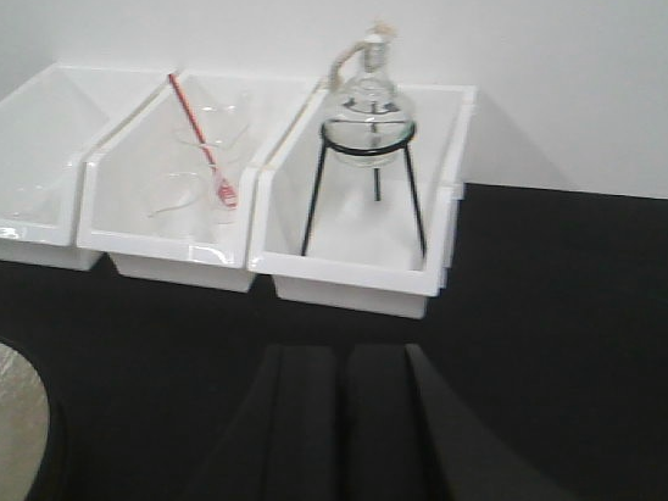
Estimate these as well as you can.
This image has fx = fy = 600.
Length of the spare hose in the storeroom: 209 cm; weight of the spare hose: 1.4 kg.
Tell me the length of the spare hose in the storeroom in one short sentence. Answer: The spare hose in the storeroom is 209 cm long.
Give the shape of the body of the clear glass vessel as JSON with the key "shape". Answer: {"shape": "round"}
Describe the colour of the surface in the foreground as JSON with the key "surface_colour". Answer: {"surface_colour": "black"}
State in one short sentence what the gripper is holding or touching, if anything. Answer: The gripper doesn't appear to be holding or touching anything.
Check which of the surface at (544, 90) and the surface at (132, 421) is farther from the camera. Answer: the surface at (544, 90)
